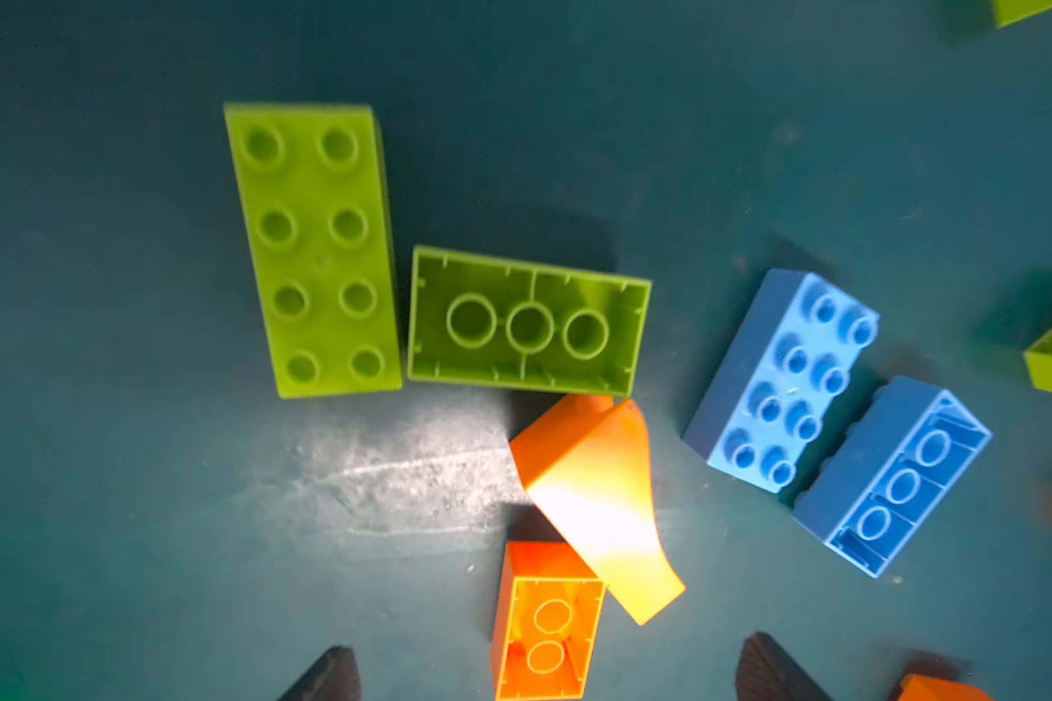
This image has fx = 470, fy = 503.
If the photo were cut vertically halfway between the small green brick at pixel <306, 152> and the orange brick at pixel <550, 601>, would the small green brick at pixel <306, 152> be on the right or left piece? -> Left.
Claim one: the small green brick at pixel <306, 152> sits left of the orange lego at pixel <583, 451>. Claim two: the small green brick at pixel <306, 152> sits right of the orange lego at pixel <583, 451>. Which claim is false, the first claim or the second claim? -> The second claim.
